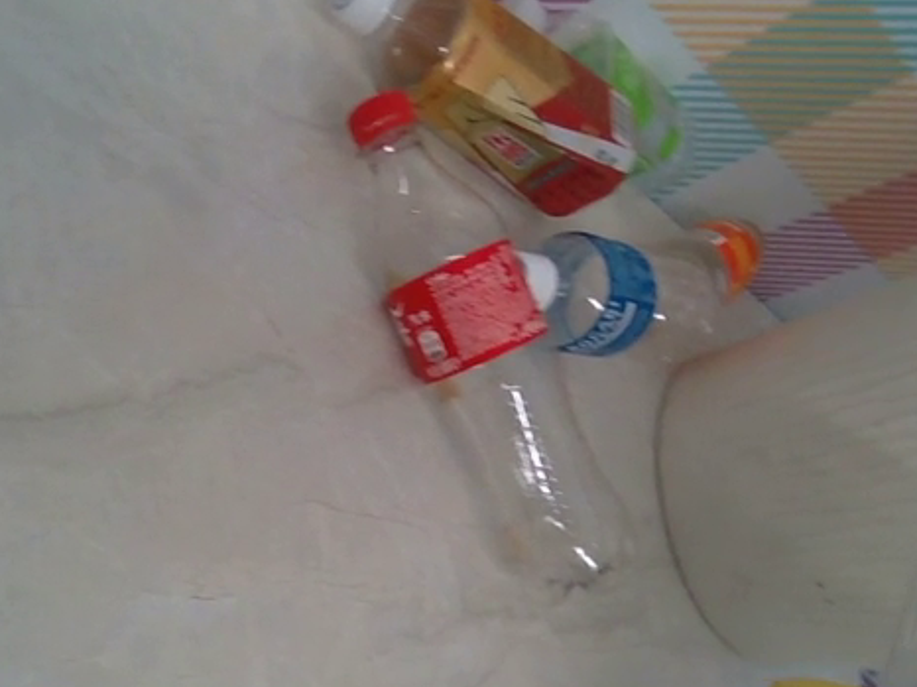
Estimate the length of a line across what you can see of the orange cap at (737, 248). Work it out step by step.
Real span ≈ 4.2 cm
Edge pixels: (726, 222), (751, 280)
Apparent span = sqrt((751 - 726)^2 + (280 - 222)^2) = 63 px
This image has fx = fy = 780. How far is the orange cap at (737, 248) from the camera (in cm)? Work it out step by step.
Depth = focal length * real span / apparent span = 780 * 4.2 / 63 = 52.0 cm
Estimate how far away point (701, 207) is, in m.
0.60
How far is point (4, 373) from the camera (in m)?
0.25
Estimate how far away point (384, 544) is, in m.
0.34
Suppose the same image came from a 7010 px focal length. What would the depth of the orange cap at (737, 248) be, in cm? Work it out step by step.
Depth = focal length * real span / apparent span = 7010 * 4.2 / 63 = 467.3 cm
